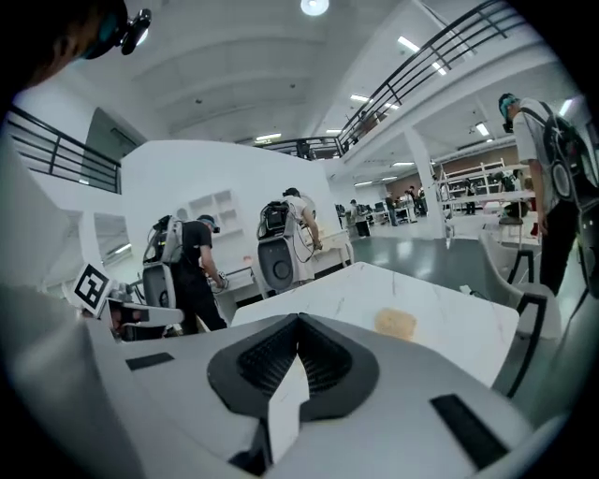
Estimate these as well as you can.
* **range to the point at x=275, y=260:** 1.17 m
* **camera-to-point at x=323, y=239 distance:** 2.04 m
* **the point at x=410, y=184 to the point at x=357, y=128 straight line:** 2.92 m
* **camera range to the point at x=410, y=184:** 4.29 m
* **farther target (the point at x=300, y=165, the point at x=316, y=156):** The point at x=316, y=156
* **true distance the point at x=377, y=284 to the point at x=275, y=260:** 0.85 m
